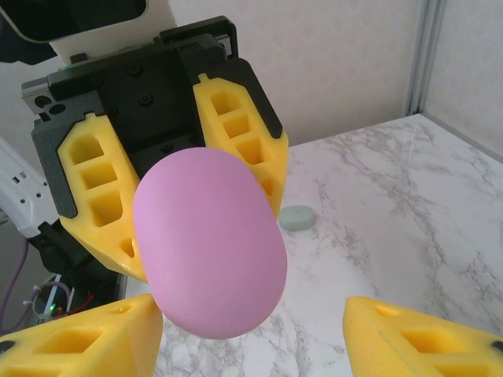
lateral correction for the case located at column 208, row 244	left
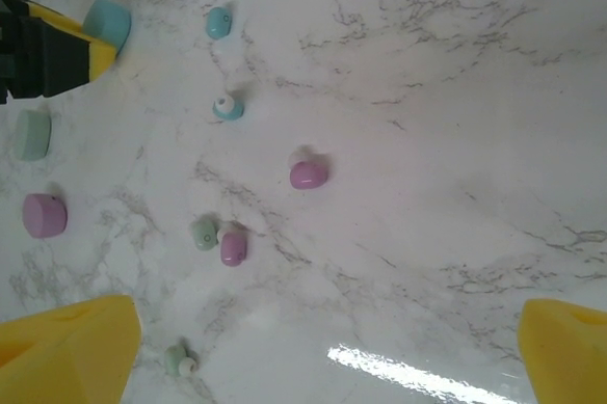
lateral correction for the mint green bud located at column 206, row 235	left
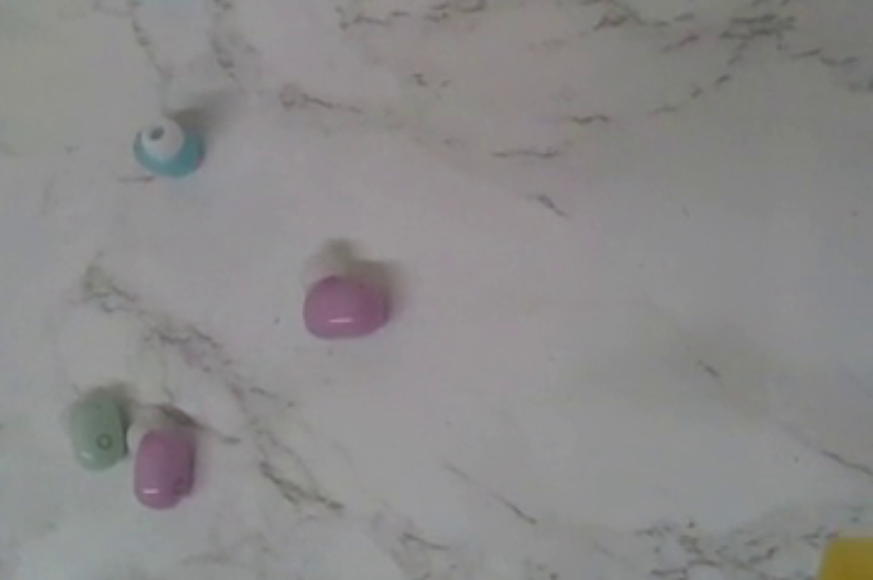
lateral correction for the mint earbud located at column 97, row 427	left
